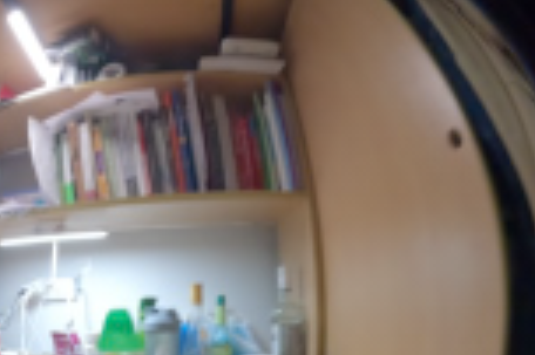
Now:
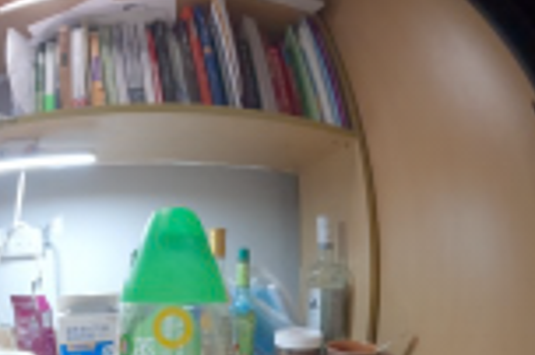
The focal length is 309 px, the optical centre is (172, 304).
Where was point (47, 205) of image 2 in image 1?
[78, 257]
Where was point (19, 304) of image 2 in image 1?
[57, 338]
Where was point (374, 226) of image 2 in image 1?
[321, 272]
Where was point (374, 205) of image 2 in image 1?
[321, 254]
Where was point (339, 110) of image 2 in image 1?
[292, 174]
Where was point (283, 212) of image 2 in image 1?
[269, 256]
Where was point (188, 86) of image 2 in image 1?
[169, 172]
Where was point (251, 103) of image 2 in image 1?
[216, 184]
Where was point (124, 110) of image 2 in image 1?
[123, 202]
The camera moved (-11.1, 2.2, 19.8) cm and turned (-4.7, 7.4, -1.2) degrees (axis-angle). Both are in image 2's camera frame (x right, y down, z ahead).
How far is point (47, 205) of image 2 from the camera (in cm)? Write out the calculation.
Match in image 1: (78, 257)
Lens distortion: too large to triangulate
Estimated depth ≈ 75.1 cm
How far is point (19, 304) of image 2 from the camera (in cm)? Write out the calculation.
Match in image 1: (57, 338)
Lens distortion: too large to triangulate
Estimated depth ≈ 58.0 cm
